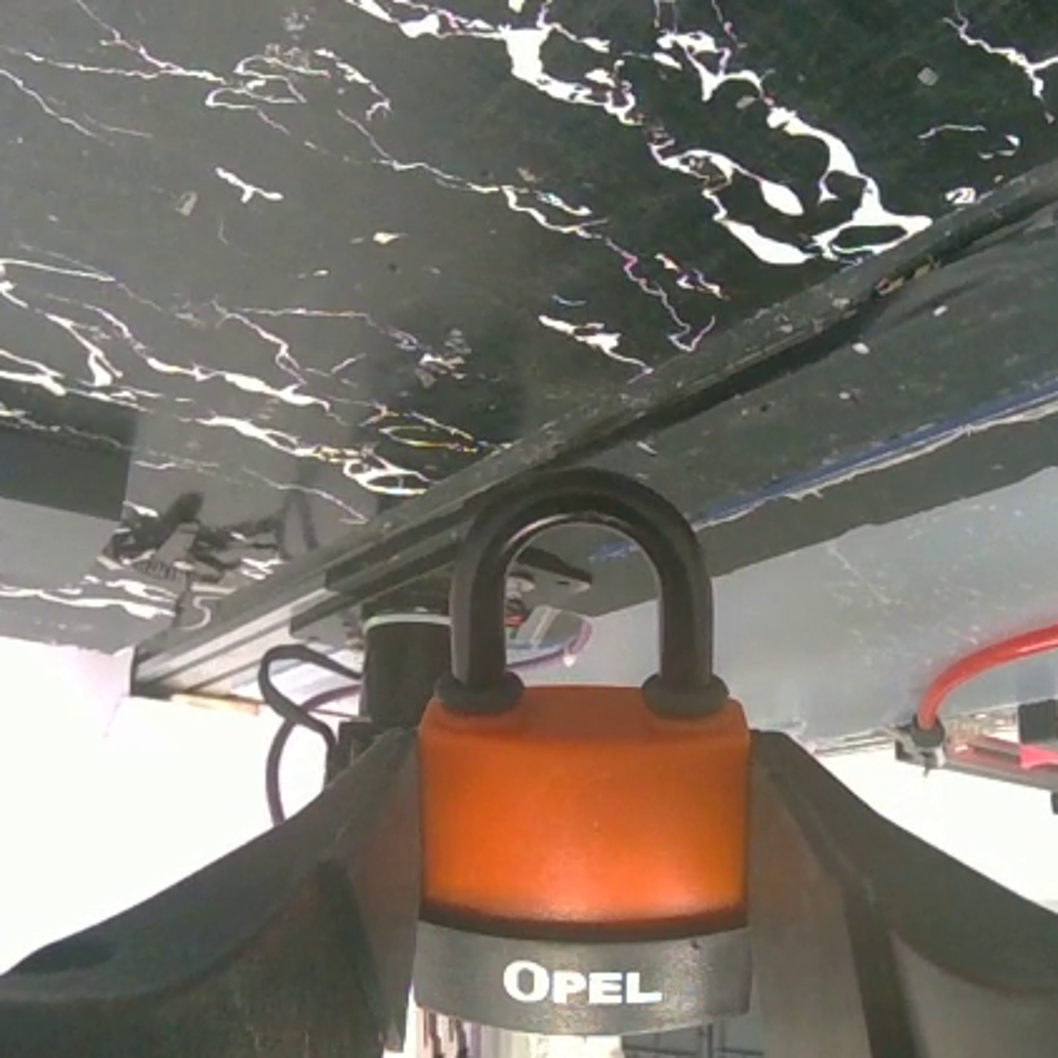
To get to the shackle, does the padlock need to travel up or down in the frame? up
With the gripper fingers opening to 8 cm, is the padlock narrow enough to fit between them? Answer yes or no. yes
